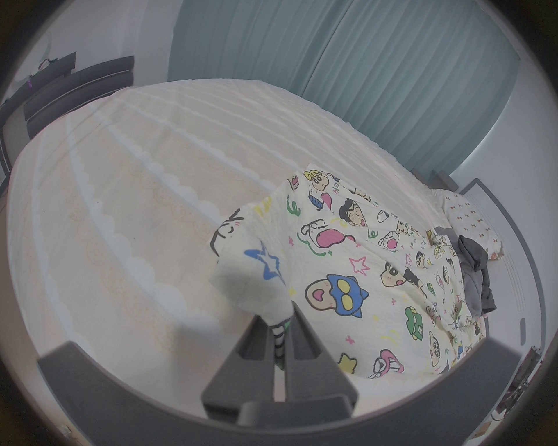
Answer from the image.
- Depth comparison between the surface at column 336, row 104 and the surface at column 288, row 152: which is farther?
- the surface at column 336, row 104
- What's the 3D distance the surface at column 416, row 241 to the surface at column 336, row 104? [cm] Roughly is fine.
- approx. 133 centimetres
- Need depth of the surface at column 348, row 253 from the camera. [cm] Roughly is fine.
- approx. 14 centimetres
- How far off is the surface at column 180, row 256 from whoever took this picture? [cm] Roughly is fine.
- approx. 10 centimetres
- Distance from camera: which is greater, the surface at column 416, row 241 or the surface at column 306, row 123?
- the surface at column 306, row 123
